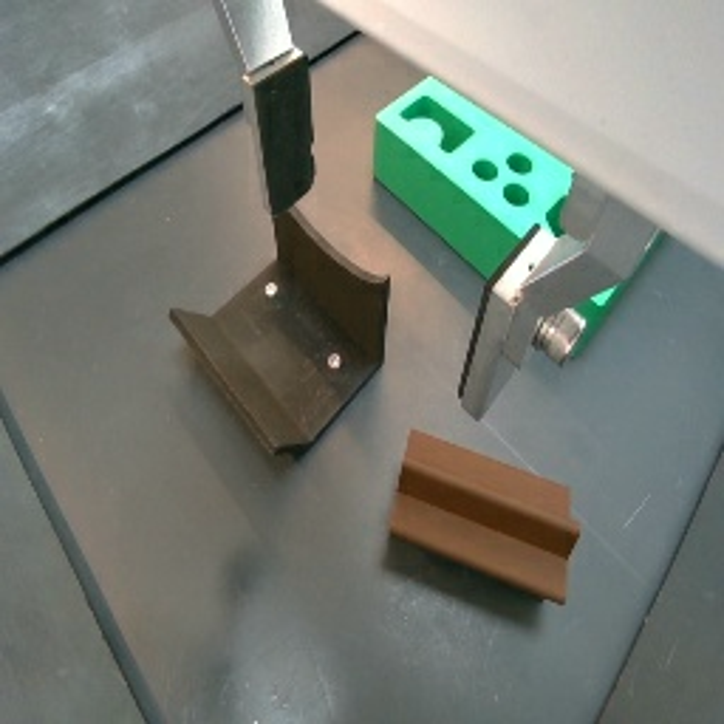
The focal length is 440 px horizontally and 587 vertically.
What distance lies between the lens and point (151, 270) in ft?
1.267

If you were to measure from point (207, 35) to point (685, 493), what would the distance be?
532 mm

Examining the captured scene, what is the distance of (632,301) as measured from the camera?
0.374 meters

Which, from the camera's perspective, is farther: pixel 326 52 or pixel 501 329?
pixel 326 52

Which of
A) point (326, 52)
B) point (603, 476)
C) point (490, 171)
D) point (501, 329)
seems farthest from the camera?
point (326, 52)

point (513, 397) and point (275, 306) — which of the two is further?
point (275, 306)

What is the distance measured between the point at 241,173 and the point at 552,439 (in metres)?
0.340

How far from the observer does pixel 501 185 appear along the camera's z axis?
362 mm

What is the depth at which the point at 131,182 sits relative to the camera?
0.436m

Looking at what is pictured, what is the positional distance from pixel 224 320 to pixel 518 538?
0.244 m

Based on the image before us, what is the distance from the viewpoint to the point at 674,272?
1.275 feet

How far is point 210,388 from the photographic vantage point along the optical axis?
334mm

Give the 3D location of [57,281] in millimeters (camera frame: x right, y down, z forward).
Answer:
(-257, -52, 379)

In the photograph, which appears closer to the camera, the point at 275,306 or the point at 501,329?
the point at 501,329

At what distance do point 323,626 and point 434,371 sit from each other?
0.159m

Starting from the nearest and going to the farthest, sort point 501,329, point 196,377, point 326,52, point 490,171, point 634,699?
point 501,329 < point 634,699 < point 196,377 < point 490,171 < point 326,52

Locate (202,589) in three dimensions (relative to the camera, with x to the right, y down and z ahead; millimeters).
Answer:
(-94, 106, 272)

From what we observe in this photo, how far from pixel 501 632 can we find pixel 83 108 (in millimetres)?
479

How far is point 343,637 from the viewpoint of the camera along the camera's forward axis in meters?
0.261

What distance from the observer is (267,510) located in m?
0.294

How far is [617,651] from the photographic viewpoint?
0.845 feet

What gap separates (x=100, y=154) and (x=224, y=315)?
19.3 cm

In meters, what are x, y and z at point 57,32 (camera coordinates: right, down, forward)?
(-0.271, -0.227, 0.401)
